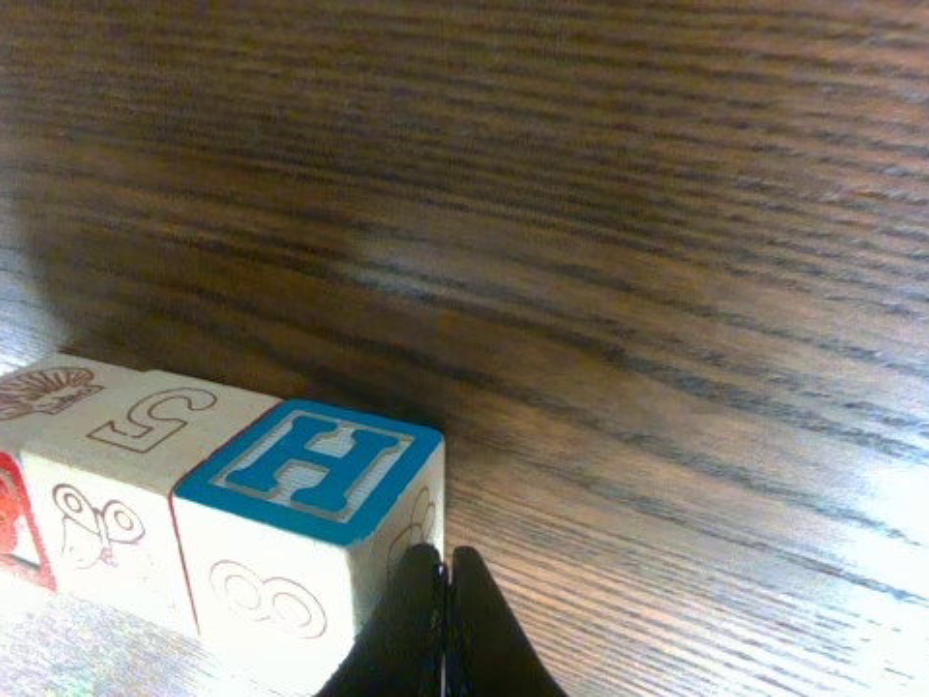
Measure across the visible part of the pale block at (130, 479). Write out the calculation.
Real size ≈ 4.0 cm
Edges: (89, 596), (168, 374)
Apparent size = √((168 − 89)² + (596 − 374)²) = 236 px
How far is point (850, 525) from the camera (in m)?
0.083
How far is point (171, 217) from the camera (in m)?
0.107
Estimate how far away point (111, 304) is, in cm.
12.1
